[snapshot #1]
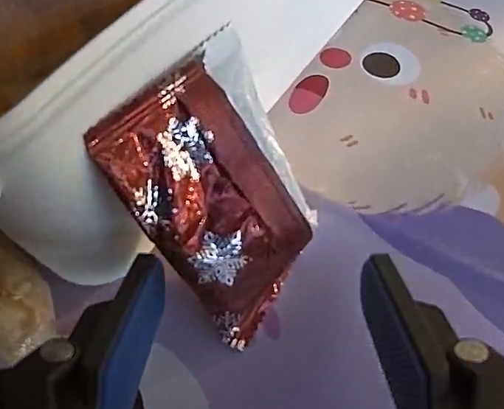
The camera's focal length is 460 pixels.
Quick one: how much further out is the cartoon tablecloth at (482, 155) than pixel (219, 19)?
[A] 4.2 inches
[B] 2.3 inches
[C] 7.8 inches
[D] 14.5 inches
B
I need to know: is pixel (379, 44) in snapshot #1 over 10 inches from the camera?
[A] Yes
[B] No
B
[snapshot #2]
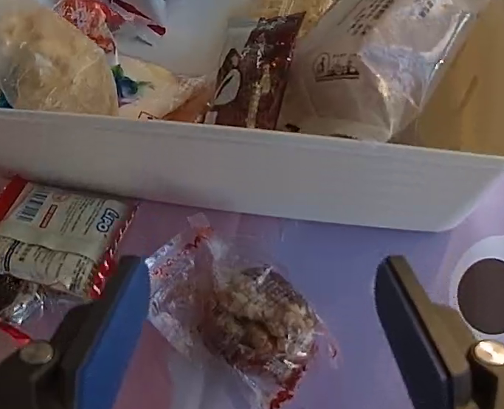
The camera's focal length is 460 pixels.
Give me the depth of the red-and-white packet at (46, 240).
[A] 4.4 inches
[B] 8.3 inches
B
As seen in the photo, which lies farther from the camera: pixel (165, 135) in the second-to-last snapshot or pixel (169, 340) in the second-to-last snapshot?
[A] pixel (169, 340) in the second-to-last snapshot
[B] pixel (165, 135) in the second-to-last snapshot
A
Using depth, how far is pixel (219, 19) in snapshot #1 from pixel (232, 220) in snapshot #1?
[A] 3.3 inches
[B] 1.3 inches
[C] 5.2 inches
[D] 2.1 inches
D
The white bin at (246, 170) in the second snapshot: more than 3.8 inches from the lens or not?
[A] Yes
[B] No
A
